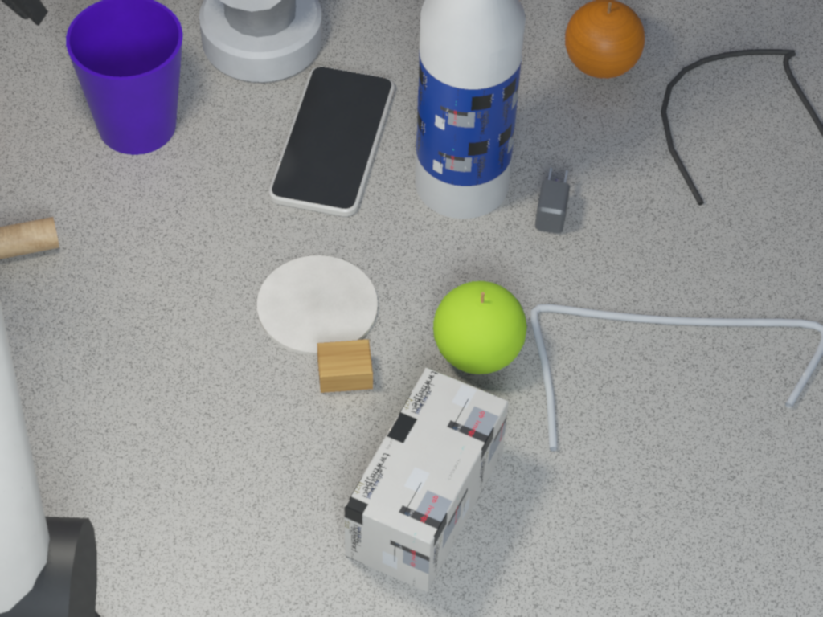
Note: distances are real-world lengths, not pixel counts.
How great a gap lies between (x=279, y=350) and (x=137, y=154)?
0.23 metres

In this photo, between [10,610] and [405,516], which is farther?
[405,516]

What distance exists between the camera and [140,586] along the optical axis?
127.4 centimetres

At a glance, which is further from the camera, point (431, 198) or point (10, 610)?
point (431, 198)

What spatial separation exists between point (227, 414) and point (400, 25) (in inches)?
16.53

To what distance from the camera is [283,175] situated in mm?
1484

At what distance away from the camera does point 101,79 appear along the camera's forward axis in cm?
141.7

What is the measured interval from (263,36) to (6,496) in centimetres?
64.0

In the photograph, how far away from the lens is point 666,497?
132.5 cm

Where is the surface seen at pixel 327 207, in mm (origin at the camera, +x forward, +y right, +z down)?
(1466, -66, -80)

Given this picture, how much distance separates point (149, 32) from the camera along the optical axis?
1.49 metres

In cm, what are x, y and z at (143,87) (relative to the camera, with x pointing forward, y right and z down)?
(142.8, -20.6, -17.0)

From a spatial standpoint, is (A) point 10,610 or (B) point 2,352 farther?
(A) point 10,610

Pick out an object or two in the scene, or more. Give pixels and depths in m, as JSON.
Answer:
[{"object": "plug", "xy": [552, 205], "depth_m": 1.446}, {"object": "box", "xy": [425, 479], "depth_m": 1.249}]

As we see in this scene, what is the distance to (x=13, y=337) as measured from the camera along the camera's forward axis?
1.40 metres

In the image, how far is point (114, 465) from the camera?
4.367ft

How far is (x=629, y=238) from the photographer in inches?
57.65

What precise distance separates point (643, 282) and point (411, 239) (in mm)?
184
